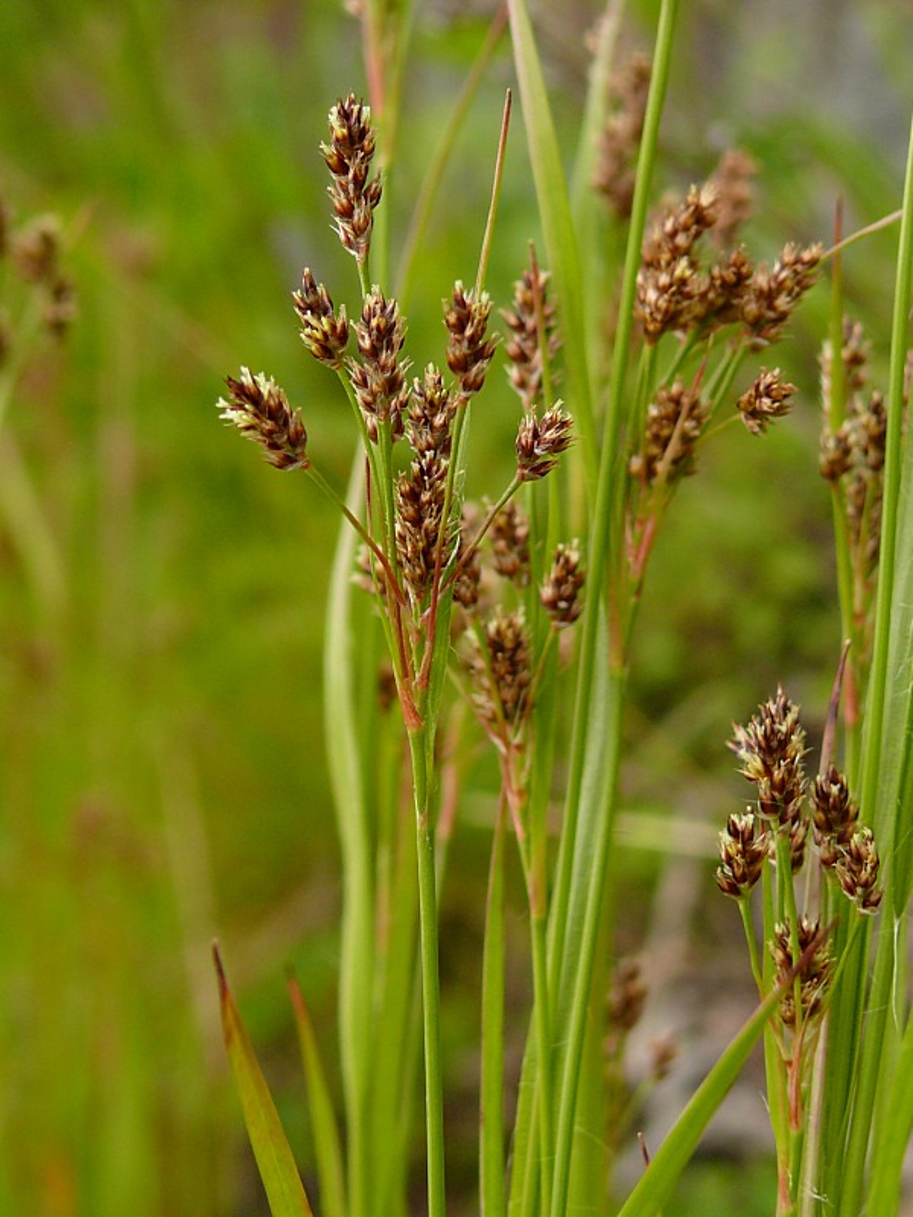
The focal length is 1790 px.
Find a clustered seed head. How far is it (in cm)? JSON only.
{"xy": [857, 448], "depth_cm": 11.9}
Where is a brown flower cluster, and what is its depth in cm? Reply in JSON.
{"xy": [720, 280], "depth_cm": 11.4}
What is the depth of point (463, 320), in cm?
10.3
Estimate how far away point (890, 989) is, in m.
0.111
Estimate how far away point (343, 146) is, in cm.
10.2
